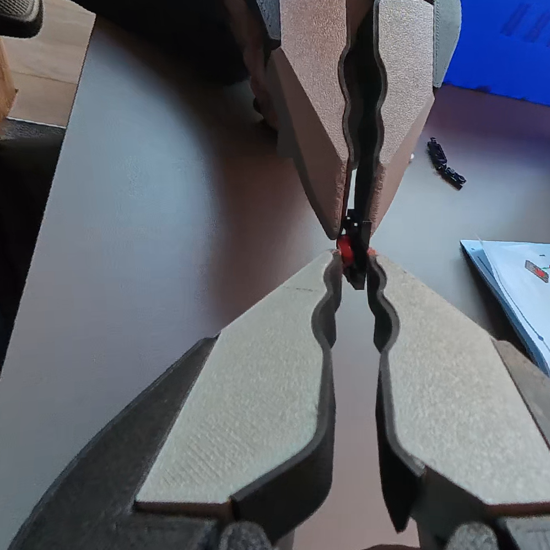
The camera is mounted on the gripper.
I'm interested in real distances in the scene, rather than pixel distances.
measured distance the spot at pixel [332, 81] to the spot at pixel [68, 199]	14 centimetres
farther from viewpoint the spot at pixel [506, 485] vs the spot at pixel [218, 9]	the spot at pixel [218, 9]
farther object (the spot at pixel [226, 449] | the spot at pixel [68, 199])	the spot at pixel [68, 199]
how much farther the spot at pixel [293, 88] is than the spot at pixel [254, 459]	8 centimetres
